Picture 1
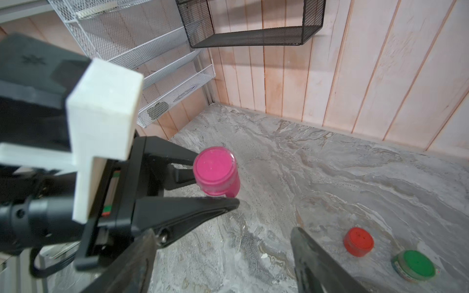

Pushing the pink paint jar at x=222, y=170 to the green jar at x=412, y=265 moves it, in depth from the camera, farther
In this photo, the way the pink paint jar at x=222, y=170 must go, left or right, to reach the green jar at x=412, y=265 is right.
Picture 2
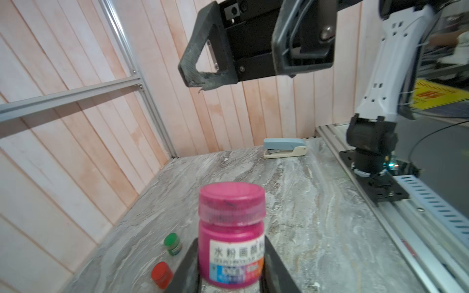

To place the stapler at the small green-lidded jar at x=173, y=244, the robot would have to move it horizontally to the left in the image.
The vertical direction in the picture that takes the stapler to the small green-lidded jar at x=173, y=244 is down.
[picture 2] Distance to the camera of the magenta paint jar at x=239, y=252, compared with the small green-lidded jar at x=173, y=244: closer.
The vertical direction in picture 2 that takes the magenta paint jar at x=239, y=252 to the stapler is up.
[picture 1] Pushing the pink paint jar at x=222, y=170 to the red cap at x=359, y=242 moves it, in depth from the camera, farther
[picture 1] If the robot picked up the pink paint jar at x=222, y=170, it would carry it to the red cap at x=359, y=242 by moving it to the right in the frame.
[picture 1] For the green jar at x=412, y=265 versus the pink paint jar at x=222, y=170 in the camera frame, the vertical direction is down.
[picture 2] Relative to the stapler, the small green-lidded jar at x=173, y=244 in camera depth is closer.
